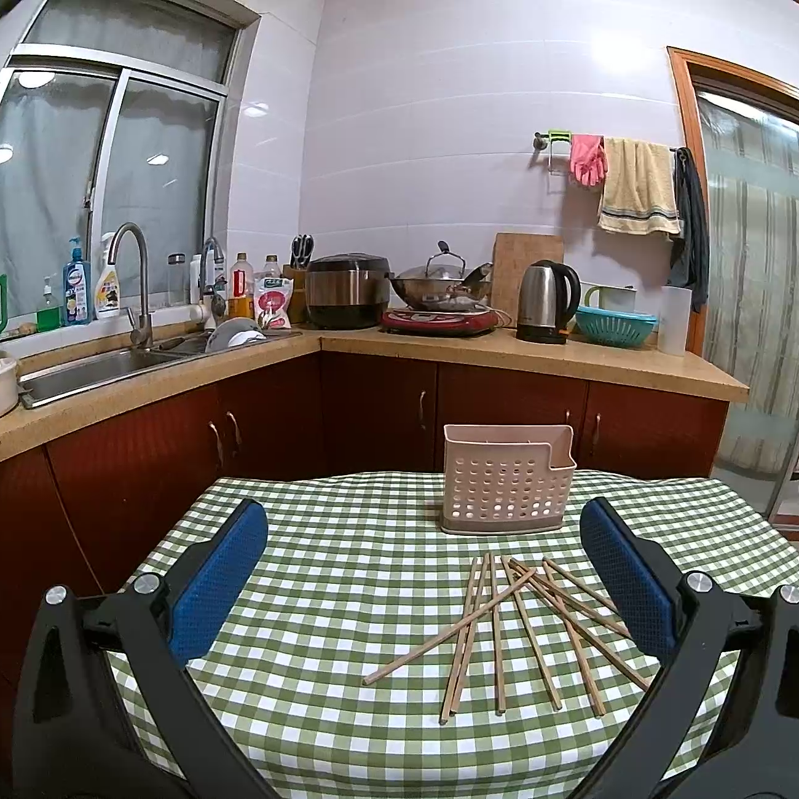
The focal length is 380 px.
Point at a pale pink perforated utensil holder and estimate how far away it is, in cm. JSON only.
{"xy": [508, 476], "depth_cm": 48.6}
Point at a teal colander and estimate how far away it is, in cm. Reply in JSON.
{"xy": [614, 328], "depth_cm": 101.0}
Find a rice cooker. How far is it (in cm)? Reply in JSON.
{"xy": [348, 289], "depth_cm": 112.6}
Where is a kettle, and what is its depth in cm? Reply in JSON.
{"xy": [549, 287], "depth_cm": 98.1}
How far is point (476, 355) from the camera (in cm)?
88.0
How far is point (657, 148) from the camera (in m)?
0.927
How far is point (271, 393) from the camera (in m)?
0.893
